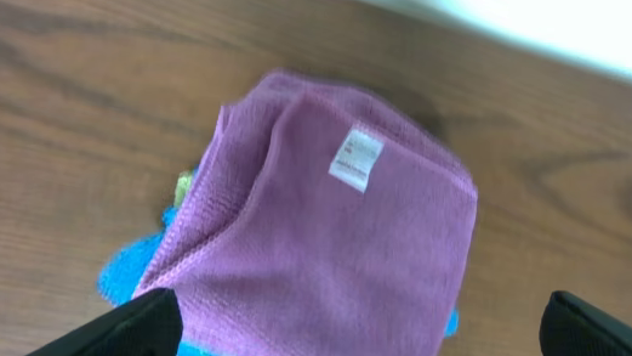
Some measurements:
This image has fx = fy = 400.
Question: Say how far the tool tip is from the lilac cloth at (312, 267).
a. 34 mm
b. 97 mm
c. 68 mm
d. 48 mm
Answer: b

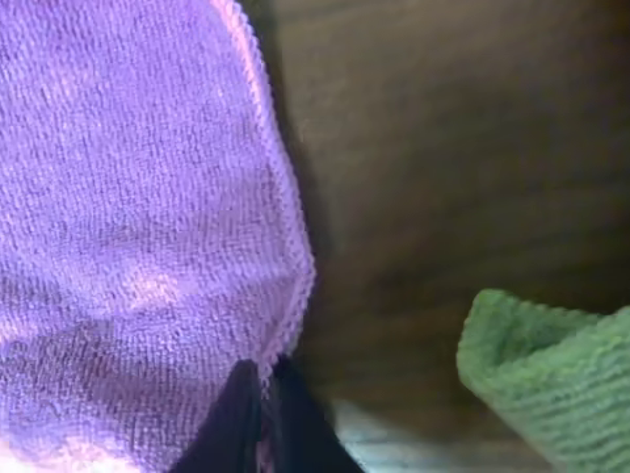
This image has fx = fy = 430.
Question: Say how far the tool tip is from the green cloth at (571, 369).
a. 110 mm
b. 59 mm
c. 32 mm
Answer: b

